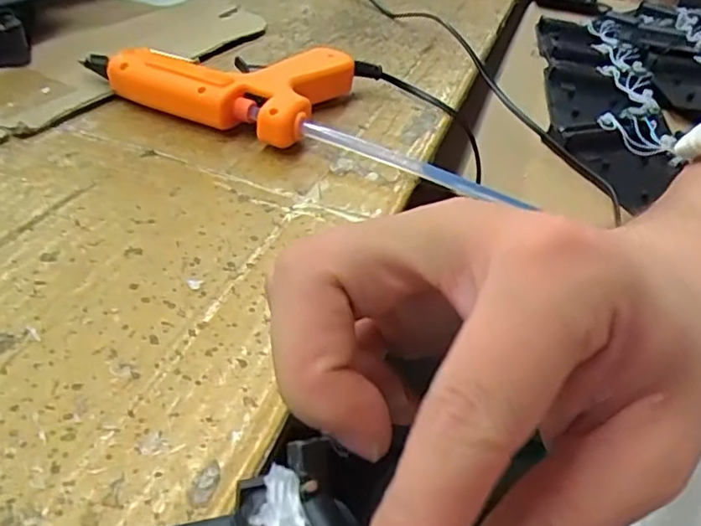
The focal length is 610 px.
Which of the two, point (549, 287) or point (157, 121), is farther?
point (157, 121)

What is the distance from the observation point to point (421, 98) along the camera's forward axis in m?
0.416

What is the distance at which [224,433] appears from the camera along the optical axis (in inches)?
7.34

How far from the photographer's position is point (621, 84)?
23.32 inches

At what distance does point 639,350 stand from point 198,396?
0.132m

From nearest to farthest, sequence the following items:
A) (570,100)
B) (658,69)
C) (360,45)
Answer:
(360,45) → (570,100) → (658,69)

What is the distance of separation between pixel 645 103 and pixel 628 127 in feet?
0.285

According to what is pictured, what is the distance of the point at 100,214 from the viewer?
0.263 meters

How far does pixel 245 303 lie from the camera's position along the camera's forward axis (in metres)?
0.233

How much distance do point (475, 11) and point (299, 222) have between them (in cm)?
45.1

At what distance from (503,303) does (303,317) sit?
0.131 ft

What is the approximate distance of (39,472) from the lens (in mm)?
168

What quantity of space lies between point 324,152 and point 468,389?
24.1 cm

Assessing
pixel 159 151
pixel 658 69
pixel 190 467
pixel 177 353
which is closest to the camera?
pixel 190 467

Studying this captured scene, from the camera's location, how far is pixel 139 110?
347mm

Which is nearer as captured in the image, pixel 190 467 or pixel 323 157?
pixel 190 467

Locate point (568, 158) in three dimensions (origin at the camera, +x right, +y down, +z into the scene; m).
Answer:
(0.174, -0.083, 0.483)

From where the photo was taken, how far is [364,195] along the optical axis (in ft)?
1.009

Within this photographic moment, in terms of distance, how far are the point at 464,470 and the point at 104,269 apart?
0.578ft

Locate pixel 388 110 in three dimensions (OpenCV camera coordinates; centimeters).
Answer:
(2.5, -10.1, 40.1)

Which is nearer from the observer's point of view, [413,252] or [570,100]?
[413,252]

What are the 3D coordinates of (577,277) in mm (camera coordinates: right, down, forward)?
(44, 3, 118)

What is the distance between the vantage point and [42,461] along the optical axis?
17.0cm
